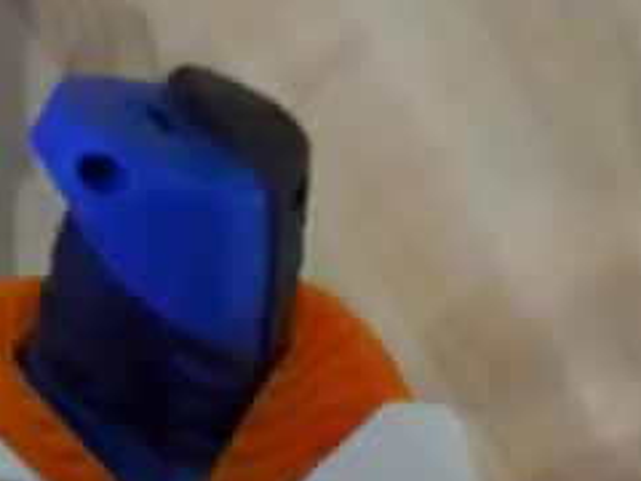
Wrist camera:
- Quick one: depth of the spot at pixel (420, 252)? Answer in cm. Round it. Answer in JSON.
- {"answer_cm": 39}
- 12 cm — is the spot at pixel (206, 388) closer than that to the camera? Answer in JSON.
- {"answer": false}
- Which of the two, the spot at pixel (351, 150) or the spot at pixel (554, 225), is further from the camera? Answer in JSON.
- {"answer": "spot at pixel (554, 225)"}
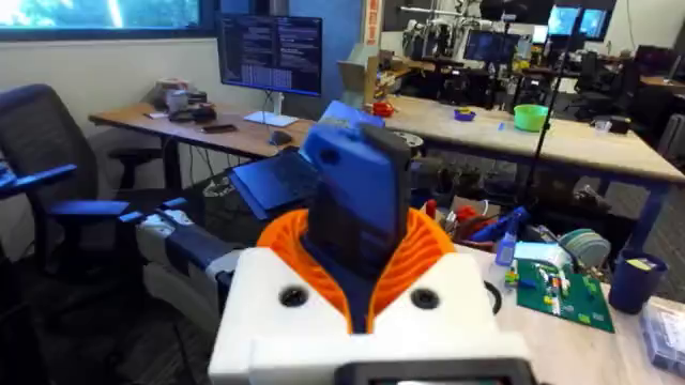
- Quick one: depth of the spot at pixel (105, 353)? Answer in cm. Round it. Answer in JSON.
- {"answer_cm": 160}
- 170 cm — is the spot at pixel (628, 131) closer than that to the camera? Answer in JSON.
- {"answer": false}
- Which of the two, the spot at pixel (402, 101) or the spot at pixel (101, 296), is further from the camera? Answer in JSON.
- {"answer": "spot at pixel (402, 101)"}
